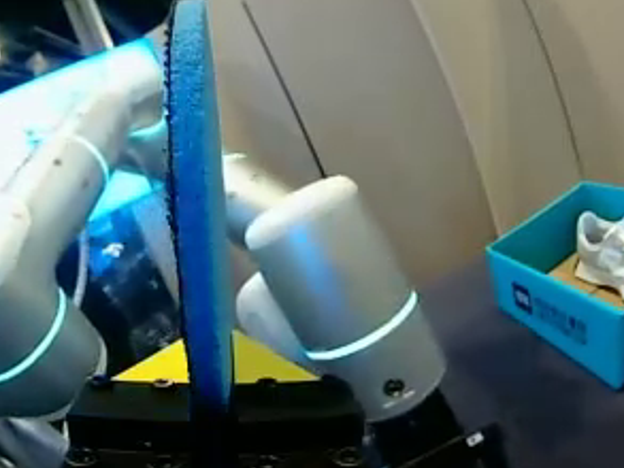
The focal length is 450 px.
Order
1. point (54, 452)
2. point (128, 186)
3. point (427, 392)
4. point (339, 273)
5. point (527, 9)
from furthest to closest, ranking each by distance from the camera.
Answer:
point (527, 9)
point (128, 186)
point (54, 452)
point (427, 392)
point (339, 273)

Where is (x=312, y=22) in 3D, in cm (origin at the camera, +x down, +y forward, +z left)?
(-90.4, 178.4, -2.7)

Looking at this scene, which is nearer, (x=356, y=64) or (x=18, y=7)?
(x=356, y=64)

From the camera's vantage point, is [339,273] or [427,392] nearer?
[339,273]

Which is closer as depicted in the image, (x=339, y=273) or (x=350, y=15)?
(x=339, y=273)

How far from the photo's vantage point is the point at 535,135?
205.6cm

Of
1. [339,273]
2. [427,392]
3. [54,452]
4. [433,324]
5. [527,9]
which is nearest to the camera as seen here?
[339,273]

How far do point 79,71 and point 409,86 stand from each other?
141.1cm

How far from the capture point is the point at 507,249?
0.84 metres

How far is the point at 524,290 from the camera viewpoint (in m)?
0.73

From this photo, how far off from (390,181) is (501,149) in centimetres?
56.9

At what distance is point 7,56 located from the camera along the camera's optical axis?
4.43 m

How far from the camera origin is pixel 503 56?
1.92m

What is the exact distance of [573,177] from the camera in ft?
7.29

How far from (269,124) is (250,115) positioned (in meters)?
0.10

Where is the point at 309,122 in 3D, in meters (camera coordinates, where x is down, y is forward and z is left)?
(-0.489, 1.934, 0.003)

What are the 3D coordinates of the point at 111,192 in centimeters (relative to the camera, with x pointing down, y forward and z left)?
(-16.2, 172.1, 82.5)

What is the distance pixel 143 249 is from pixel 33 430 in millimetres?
1276

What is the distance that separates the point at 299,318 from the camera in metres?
0.32

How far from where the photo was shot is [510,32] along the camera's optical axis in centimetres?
193.2

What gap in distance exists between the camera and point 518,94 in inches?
78.07

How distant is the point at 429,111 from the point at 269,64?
73.5 cm

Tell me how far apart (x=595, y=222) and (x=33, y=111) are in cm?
187.6
